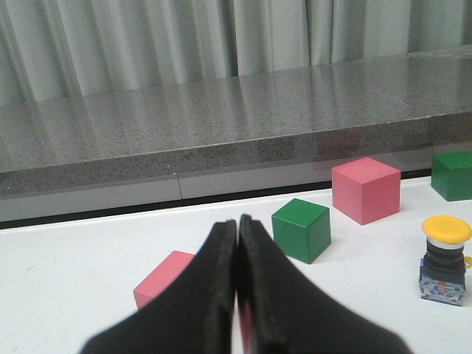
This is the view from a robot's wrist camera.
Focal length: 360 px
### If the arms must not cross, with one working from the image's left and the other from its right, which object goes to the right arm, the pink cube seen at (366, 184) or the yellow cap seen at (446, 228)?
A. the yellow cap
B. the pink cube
A

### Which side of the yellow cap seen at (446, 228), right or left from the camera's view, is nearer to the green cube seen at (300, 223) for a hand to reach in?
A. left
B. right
A

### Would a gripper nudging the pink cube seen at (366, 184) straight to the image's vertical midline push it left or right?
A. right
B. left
B

